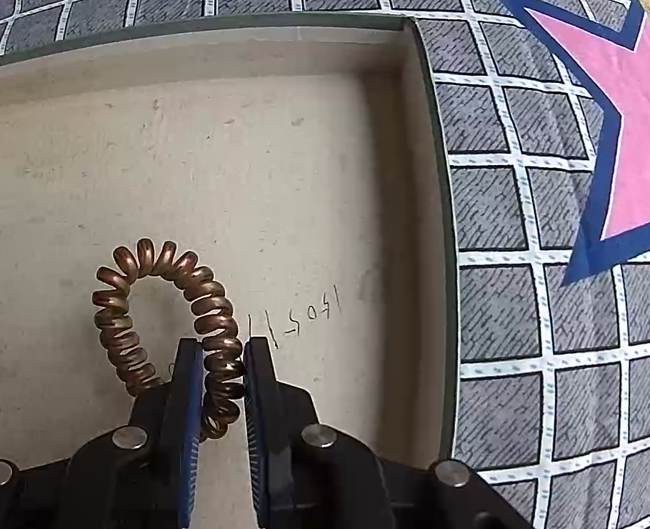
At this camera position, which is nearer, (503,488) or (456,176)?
(503,488)

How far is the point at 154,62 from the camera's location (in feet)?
0.52

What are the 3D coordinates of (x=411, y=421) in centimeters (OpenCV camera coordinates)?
(3.0, 5.1, 13.7)

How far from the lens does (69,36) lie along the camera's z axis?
0.18 m

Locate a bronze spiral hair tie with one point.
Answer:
[153, 305]

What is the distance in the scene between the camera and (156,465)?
0.07 m

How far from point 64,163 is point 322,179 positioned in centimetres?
11.1

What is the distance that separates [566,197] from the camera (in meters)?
0.16

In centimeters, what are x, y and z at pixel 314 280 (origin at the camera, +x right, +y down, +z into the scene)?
(-0.3, 0.5, 15.1)

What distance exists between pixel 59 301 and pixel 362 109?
0.466ft

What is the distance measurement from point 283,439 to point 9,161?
0.595 feet

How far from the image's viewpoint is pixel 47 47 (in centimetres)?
14.5

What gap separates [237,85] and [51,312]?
12.0cm

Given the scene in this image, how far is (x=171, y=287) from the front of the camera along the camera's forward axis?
150mm

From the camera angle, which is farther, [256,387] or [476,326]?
[476,326]

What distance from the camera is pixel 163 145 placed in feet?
0.54

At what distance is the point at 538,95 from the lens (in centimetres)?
17.4
